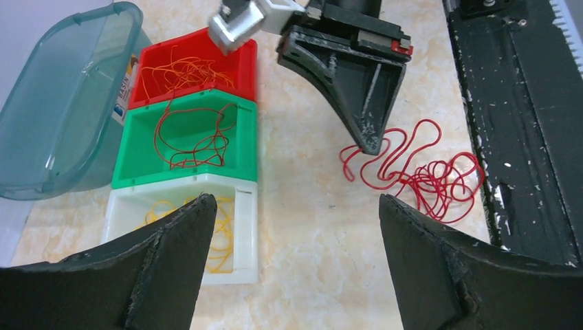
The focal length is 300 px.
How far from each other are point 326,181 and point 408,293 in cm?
27.3

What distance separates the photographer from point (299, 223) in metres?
0.37

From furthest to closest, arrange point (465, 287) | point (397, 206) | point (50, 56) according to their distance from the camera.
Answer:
point (50, 56) → point (397, 206) → point (465, 287)

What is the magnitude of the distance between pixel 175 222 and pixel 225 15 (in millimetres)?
165

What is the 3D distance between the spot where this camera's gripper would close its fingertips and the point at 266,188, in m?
0.26

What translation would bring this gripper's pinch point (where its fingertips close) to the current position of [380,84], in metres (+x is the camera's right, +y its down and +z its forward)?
(0.072, -0.088, 0.105)

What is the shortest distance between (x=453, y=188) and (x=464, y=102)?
0.12 m

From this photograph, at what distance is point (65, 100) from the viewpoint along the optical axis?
1.954 feet

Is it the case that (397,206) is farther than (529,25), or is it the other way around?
(529,25)

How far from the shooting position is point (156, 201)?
1.250 ft

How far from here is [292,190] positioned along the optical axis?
39.0 cm

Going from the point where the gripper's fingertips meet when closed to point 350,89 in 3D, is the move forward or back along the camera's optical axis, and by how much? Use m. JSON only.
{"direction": "forward", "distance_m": 0.099}

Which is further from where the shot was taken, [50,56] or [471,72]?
[50,56]

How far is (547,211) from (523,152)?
6.6cm

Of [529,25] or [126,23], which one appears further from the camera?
[126,23]

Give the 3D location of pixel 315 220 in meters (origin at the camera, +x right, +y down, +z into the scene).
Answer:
(0.024, 0.068, 0.366)

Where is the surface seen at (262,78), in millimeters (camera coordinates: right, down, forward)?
(-55, -139, 479)

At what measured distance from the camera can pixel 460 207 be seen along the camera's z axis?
324mm

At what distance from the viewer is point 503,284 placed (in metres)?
0.06

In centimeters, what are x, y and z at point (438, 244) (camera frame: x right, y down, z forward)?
(4.2, 2.3, 8.7)

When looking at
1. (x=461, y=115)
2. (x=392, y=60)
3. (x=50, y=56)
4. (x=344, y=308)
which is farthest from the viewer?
(x=50, y=56)

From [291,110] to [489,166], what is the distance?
263 millimetres

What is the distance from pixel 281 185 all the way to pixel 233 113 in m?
0.13

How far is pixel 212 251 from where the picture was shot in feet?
1.27

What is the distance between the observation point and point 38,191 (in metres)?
0.41

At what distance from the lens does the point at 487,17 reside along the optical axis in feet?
1.31

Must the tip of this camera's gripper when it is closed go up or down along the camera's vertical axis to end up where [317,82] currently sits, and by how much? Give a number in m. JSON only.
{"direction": "up", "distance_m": 0.091}
